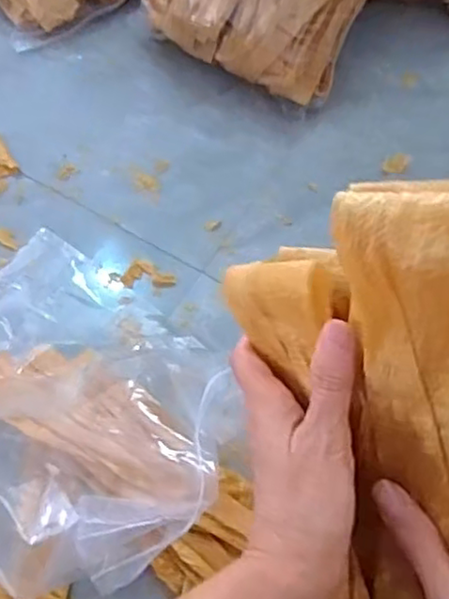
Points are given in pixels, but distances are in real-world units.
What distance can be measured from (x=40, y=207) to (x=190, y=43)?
32.7cm

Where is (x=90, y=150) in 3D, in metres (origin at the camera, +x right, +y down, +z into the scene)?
(-0.204, -0.227, 0.969)

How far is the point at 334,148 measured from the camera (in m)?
0.954

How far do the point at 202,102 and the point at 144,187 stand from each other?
0.176 meters

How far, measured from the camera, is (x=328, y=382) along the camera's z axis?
1.021 ft

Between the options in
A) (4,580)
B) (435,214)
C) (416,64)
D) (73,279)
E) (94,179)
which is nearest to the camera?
(435,214)

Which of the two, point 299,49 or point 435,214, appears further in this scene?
point 299,49

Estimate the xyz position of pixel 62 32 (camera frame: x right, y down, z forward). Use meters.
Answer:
(-0.274, -0.453, 1.063)

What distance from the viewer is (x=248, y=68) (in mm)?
940

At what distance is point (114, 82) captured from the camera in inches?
40.34

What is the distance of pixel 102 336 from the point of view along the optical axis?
32.16 inches

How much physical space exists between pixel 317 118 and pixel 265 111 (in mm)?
78

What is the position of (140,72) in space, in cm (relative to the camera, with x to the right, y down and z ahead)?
(-13.6, -36.8, 103.1)

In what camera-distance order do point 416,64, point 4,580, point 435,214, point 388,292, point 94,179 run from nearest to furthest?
1. point 435,214
2. point 388,292
3. point 4,580
4. point 94,179
5. point 416,64

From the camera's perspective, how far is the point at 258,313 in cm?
35.3

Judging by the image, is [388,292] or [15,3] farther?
[15,3]

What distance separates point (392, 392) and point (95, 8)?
992 mm

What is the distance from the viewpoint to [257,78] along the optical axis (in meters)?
0.940

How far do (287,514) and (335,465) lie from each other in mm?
30

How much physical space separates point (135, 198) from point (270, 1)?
0.333m

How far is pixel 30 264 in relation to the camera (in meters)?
0.865

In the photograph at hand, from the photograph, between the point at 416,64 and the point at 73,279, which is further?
the point at 416,64

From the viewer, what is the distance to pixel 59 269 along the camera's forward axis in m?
0.862
